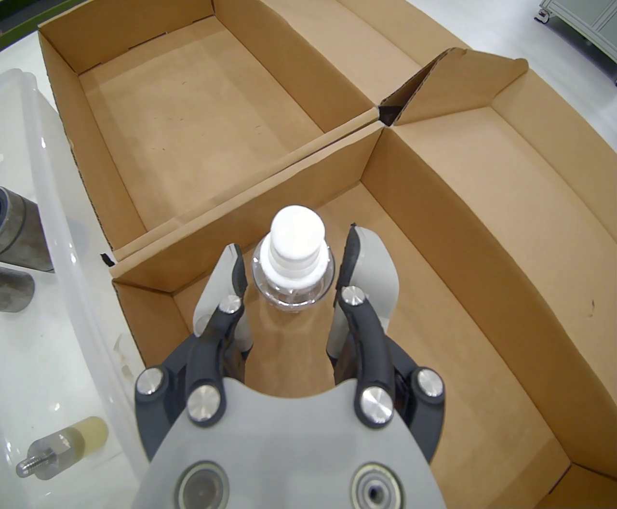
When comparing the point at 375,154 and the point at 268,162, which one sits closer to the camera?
the point at 375,154

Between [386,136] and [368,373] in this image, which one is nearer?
[368,373]

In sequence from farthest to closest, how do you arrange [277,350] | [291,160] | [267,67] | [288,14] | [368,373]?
[267,67] > [288,14] > [277,350] > [291,160] > [368,373]

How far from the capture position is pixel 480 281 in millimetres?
165

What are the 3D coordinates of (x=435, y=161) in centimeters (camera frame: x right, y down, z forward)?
(9.3, -5.7, 15.9)

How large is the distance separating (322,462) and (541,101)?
38.6cm

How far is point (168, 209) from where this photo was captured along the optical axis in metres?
0.213

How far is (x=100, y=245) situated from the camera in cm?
13.2

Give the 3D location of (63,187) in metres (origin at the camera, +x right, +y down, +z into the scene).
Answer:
(-0.141, -0.033, 0.127)

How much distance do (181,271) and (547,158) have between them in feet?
1.279

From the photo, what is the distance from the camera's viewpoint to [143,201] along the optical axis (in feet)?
0.705

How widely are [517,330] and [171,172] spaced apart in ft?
1.058

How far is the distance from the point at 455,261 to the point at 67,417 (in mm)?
330

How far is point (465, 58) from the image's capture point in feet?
0.510

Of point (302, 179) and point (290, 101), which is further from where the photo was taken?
point (290, 101)

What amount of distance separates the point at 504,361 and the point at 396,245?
130 mm

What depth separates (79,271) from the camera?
0.340ft

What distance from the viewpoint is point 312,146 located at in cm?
15.9

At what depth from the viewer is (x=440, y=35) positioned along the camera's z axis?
11.37 inches

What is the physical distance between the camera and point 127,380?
3.65 inches

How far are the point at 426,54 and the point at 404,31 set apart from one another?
0.051 metres

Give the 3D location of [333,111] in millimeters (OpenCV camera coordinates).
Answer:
(29, -124, 214)

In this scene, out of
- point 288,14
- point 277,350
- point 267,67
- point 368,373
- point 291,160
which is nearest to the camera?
point 368,373
